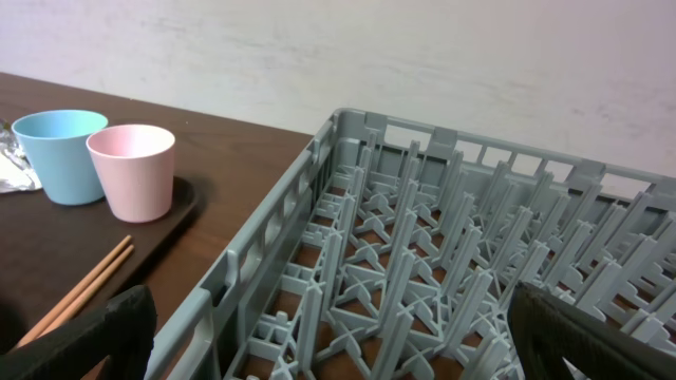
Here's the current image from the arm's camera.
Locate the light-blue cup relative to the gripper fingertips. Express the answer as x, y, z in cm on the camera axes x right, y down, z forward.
(-25.4, -7.7, 21.6)

